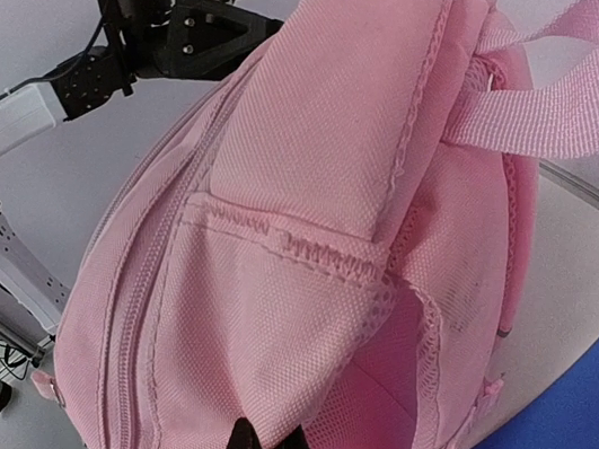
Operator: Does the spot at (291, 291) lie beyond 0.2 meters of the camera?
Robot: no
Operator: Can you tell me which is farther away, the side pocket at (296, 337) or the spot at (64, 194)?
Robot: the spot at (64, 194)
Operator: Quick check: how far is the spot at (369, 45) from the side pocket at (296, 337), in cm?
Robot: 7.9 centimeters
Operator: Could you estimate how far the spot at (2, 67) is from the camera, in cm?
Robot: 45.0 centimeters
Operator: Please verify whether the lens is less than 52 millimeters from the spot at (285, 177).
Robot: no
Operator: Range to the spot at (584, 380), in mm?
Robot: 311 millimeters
